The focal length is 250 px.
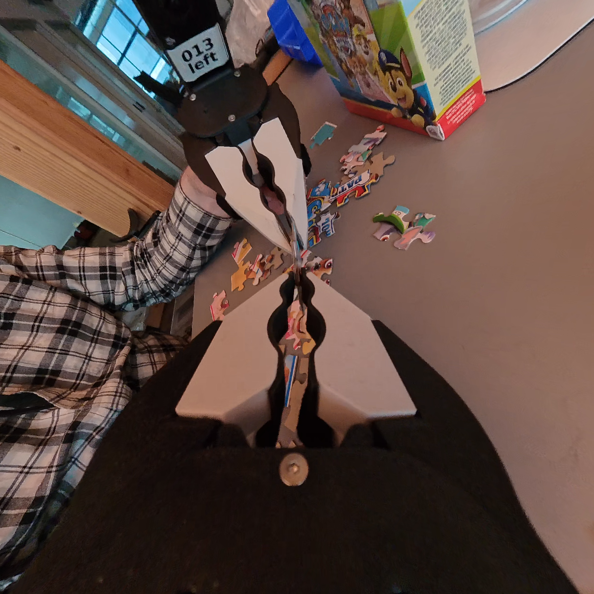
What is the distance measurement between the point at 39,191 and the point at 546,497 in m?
0.998

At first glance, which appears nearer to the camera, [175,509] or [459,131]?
[175,509]

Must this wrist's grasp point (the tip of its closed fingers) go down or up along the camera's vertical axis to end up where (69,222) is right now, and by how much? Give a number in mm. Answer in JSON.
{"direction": "up", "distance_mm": 759}

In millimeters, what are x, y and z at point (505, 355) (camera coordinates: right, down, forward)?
(110, 31, 132)

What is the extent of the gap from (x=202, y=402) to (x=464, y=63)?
0.895 ft

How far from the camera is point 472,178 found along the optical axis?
18.6cm

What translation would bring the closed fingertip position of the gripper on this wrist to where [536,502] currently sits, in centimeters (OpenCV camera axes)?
(10.1, 10.2, -4.7)

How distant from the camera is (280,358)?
79 millimetres

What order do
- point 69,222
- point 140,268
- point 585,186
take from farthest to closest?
1. point 69,222
2. point 140,268
3. point 585,186

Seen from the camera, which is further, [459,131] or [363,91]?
[363,91]

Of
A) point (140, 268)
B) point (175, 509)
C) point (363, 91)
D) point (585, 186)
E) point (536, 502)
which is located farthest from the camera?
point (140, 268)

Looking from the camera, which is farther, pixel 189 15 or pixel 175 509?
pixel 189 15

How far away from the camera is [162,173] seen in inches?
158.86

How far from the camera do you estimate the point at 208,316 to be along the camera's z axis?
0.368 meters

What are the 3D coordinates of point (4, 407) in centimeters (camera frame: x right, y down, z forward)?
(-34.1, 12.9, 29.0)

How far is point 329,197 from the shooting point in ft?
0.954

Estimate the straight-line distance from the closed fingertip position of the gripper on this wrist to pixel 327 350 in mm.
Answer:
78

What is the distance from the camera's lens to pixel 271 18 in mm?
548

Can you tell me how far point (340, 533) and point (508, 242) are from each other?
0.181 m

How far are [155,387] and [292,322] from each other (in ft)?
0.588

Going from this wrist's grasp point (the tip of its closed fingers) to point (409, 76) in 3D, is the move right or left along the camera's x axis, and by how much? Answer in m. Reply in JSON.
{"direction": "right", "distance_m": 0.085}

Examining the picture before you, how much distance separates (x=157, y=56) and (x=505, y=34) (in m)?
6.497

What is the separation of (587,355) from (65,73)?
5.411 metres

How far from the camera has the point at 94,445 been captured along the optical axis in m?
0.320

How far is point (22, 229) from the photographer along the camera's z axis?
2360mm

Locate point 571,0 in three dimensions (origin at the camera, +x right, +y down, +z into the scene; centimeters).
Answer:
(20.8, -22.4, 18.9)

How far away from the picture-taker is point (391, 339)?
0.087 meters
